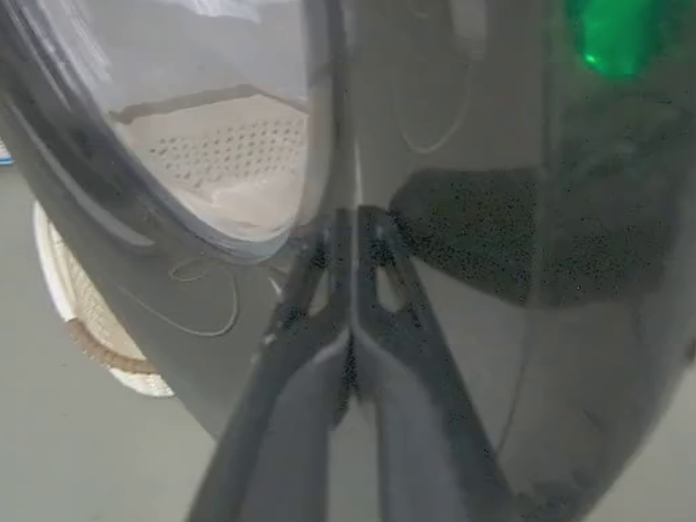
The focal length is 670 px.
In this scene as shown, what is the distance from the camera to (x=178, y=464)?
1.986 ft

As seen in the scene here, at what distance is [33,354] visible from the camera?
2.058 ft

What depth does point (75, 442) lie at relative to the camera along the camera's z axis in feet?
1.97

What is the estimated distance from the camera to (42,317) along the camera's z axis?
0.64 m

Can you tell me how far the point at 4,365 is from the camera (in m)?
0.62

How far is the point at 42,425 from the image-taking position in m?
0.60
